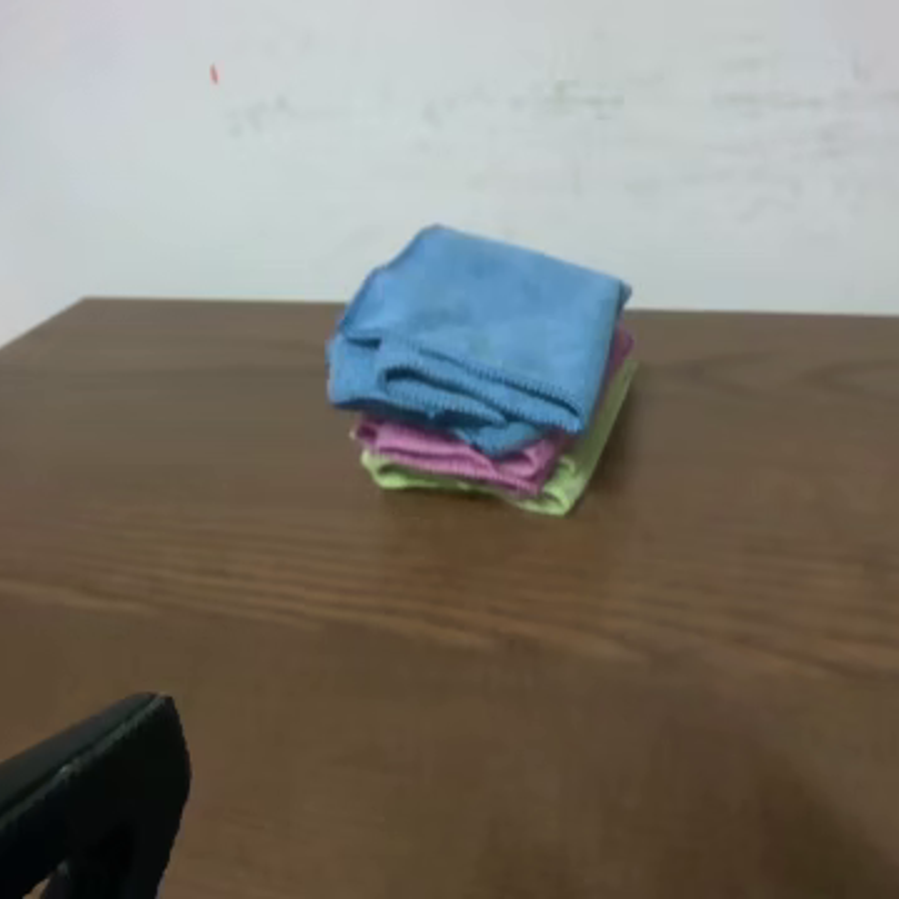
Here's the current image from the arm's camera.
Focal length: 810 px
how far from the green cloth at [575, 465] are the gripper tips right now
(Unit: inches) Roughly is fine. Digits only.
12
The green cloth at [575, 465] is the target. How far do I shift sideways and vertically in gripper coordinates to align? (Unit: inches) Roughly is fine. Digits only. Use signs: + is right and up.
[1, -4]
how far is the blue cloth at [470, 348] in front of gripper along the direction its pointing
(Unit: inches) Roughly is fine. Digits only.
11
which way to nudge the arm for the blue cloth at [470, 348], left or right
left
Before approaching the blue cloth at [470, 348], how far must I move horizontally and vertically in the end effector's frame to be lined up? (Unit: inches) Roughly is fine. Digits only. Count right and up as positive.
[-1, -2]
